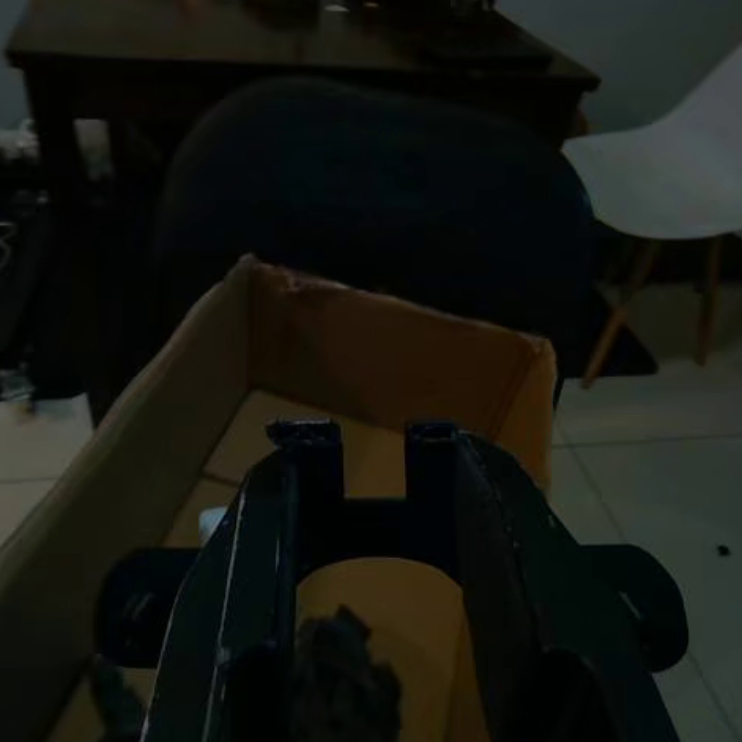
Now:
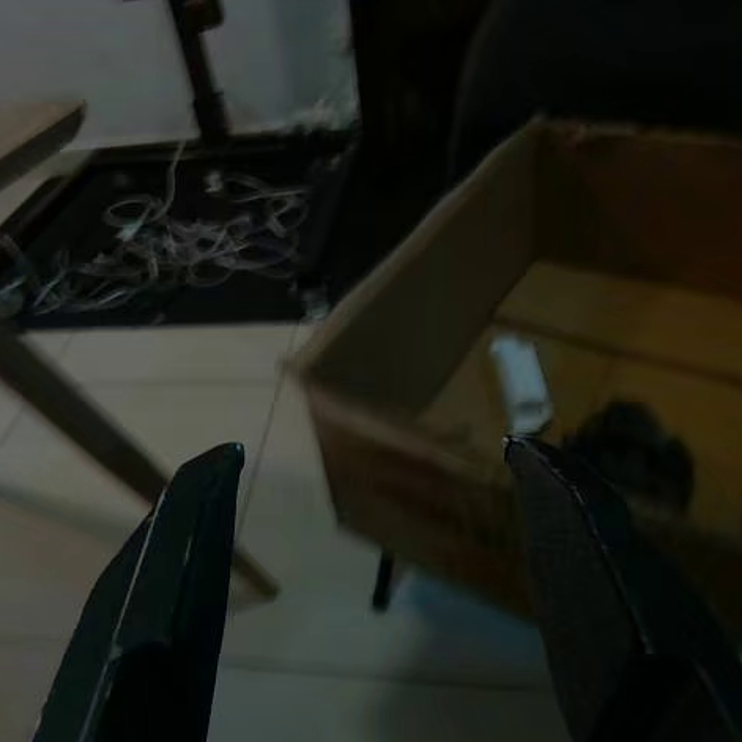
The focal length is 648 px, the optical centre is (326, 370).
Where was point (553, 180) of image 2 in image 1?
[267, 318]
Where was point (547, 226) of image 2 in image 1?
[262, 358]
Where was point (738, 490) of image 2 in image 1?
[438, 687]
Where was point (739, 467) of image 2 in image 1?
[439, 656]
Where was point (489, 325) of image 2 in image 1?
[201, 479]
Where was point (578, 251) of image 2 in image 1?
[295, 384]
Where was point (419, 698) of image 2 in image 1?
out of view
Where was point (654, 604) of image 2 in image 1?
on the gripper
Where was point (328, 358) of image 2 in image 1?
out of view
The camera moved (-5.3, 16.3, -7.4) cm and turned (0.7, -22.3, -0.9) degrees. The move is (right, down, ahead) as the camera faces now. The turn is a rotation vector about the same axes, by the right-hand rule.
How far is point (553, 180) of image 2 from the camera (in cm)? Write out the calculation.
Same point in image 1: (267, 318)
Lens distortion: small
Corrected for the turn = (267, 318) rotated by (-0.7, 22.3, 0.9) degrees = (526, 325)
Shift in y = 325 - 180 = 145 px
Pixels from centre = 325 - 370 = -45 px
Depth = (focal length * move down - pixels from centre * move ahead) / shift = (648 * 16.3 - (-45) * (-7.4)) / 145 = (10562.4 - 333) / 145 = 10229.4 / 145 = 70.5 cm
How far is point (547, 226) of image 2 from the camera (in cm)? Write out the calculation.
Same point in image 1: (262, 358)
Lens distortion: small
Corrected for the turn = (262, 358) rotated by (-0.7, 22.3, 0.9) degrees = (520, 367)
Shift in y = 367 - 226 = 141 px
Pixels from centre = 367 - 370 = -3 px
Depth = (focal length * move down - pixels from centre * move ahead) / shift = (648 * 16.3 - (-3) * (-7.4)) / 141 = (10562.4 - 22.2) / 141 = 10540.2 / 141 = 74.8 cm
